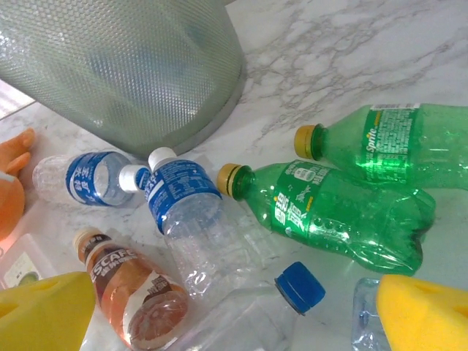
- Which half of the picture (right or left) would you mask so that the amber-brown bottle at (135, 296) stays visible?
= right
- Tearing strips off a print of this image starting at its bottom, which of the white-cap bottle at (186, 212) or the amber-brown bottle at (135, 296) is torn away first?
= the amber-brown bottle
